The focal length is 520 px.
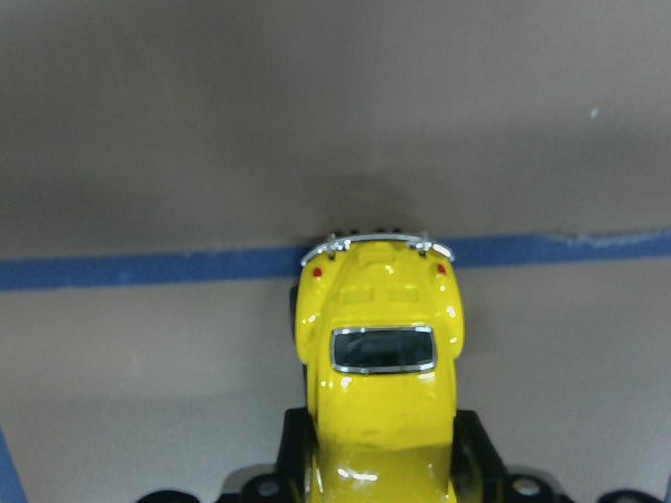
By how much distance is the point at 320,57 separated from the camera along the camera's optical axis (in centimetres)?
13.4

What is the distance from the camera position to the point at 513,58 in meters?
0.13

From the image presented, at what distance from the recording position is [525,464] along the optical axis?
18.3 cm

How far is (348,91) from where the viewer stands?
5.39 inches

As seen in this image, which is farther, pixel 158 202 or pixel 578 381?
pixel 578 381

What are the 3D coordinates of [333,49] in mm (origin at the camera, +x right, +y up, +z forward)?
(-1, 52, 133)

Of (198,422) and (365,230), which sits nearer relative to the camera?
(365,230)

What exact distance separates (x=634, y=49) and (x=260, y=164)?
10.2 cm

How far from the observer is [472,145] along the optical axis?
0.466 ft

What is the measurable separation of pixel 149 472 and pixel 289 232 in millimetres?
104

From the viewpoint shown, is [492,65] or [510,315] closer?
[492,65]

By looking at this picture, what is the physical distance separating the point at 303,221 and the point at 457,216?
45 millimetres

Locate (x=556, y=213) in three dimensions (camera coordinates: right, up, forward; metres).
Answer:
(0.063, 0.011, 0.149)

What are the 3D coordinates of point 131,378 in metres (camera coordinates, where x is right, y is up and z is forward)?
(-0.067, -0.041, 0.170)

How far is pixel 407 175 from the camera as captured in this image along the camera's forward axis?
145mm

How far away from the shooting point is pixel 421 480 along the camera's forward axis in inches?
4.43

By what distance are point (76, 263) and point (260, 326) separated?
58 mm

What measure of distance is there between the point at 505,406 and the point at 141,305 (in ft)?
0.40

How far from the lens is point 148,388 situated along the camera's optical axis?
171mm

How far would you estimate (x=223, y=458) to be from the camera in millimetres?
182

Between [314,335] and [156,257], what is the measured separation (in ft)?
0.18
